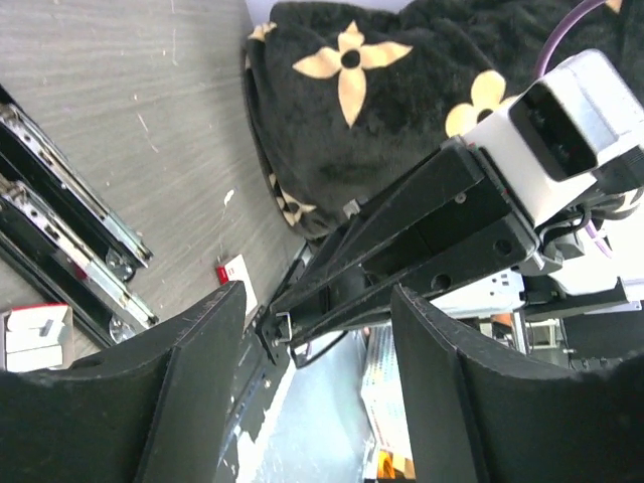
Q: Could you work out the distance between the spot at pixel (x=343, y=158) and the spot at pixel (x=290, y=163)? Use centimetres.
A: 8.5
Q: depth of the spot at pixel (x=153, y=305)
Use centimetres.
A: 36.1
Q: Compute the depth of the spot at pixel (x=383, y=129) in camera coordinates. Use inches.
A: 21.5
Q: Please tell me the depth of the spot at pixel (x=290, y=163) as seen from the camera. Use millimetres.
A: 603
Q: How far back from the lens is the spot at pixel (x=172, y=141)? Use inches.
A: 16.7
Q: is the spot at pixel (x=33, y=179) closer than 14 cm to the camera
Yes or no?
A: no
